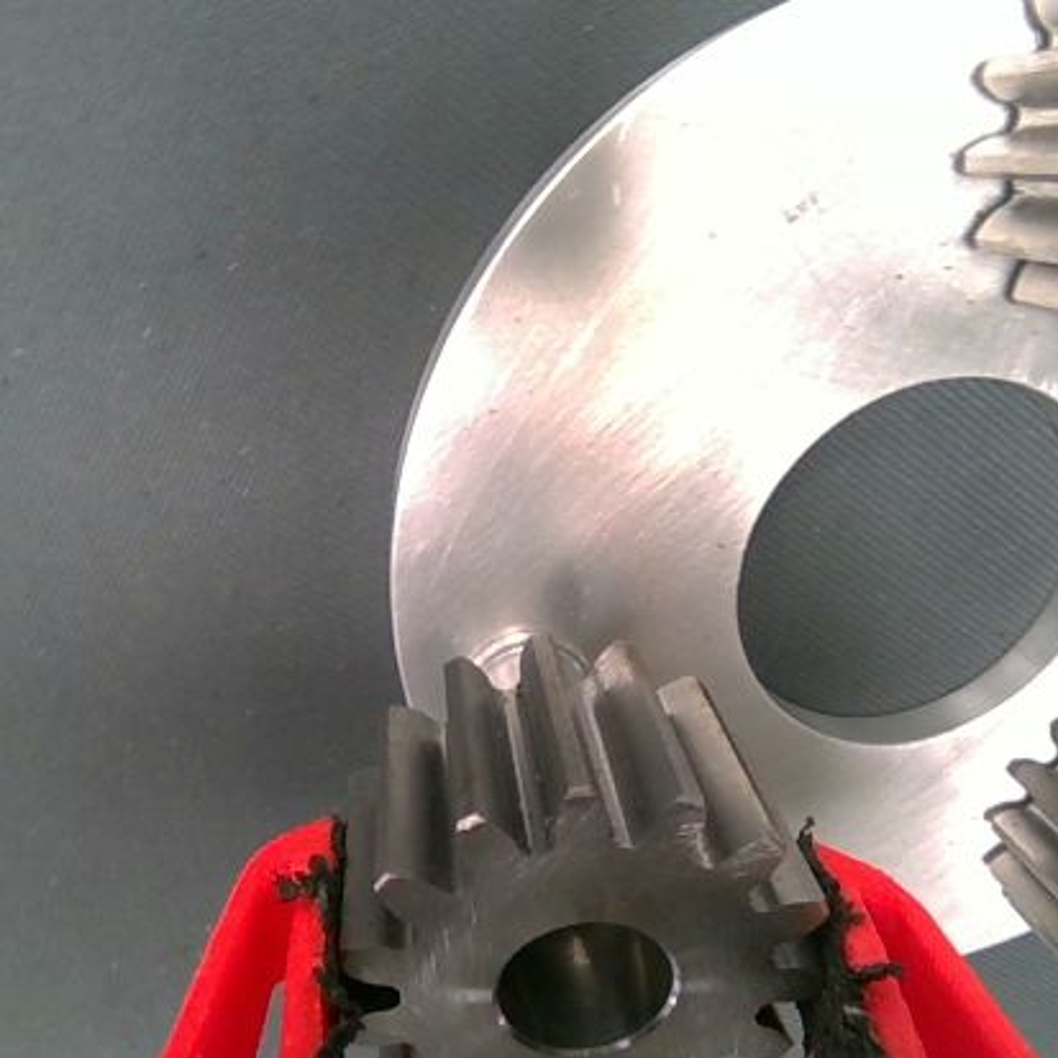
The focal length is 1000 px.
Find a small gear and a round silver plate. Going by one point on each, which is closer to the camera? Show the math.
Small gear: pixel (580, 897), depth ~ 7.9 cm
Round silver plate: pixel (744, 262), depth ~ 10.8 cm
Depths: 7.9 < 10.8
Answer: small gear
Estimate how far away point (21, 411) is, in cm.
11.8
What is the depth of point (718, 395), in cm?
11.2
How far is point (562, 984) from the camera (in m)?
0.089
